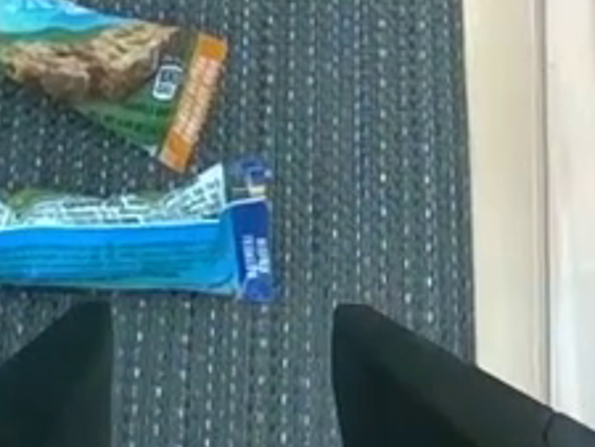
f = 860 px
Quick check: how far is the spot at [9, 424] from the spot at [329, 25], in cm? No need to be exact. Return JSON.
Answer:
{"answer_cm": 23}
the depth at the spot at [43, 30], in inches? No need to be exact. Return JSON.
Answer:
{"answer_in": 10}
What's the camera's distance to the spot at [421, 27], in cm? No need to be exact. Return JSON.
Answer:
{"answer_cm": 29}
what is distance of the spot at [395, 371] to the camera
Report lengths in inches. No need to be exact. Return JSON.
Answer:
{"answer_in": 4}
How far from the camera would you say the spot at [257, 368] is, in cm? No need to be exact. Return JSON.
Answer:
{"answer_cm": 26}
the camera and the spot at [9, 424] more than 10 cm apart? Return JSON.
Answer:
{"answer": false}
